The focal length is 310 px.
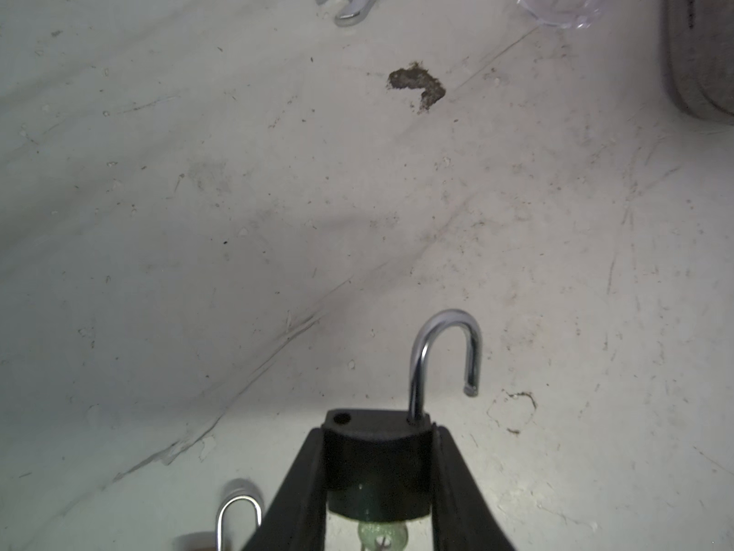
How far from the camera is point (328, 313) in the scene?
6.21 inches

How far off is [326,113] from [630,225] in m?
0.175

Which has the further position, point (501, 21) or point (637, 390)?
point (501, 21)

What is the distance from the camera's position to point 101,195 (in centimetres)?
16.4

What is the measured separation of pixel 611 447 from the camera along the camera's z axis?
5.92 inches

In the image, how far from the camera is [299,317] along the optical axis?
15.8 centimetres

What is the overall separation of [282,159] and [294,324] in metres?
0.082

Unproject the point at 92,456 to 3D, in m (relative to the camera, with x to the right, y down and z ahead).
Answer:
(-0.128, 0.079, 0.152)

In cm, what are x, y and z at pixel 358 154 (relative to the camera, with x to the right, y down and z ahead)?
(-0.4, -6.1, 16.6)

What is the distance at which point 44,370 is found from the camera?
0.512ft

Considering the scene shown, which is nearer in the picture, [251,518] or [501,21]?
[251,518]

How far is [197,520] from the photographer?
0.488 ft

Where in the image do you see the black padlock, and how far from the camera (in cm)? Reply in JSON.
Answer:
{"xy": [377, 463], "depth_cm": 8.7}

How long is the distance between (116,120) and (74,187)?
0.039 m

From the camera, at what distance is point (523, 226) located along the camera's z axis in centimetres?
16.2

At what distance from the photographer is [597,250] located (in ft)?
0.526

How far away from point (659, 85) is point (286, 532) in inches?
10.24
